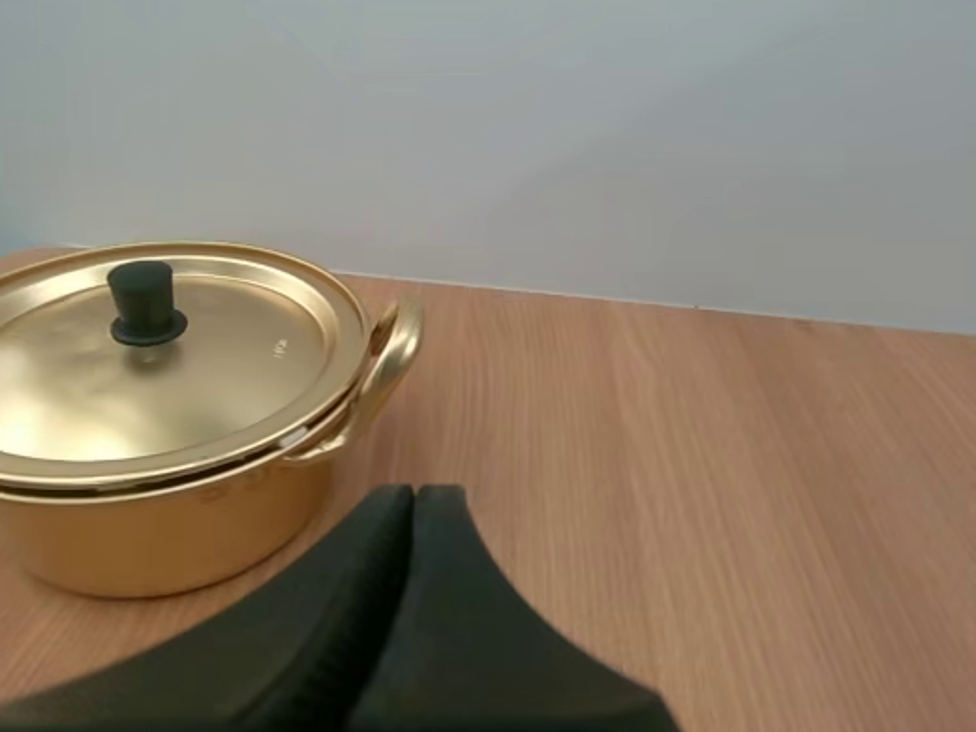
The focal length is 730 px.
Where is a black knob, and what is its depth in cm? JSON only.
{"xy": [147, 303], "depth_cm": 24.5}
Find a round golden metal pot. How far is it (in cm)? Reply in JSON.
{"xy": [147, 530], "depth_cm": 22.8}
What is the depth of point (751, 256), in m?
0.48
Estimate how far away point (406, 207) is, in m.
0.48
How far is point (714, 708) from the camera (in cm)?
24.4
